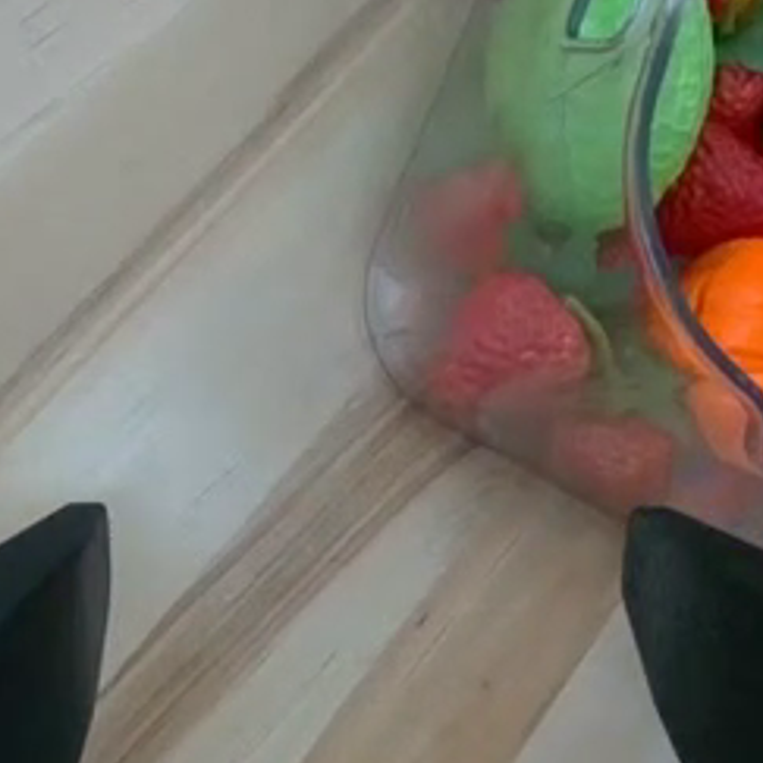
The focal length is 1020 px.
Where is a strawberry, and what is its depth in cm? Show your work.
Location: (726, 202)
Opposite edges: (710, 123), (733, 237)
Span in the image = √((733 − 710)² + (237 − 123)²) = 116 px
Physical span ≈ 2.7 cm
Depth = focal length × physical span ÷ span in the image = 1020 × 2.7 ÷ 116 = 23.7 cm
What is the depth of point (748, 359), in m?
0.226
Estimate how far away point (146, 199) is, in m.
0.218
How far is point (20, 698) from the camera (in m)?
0.079
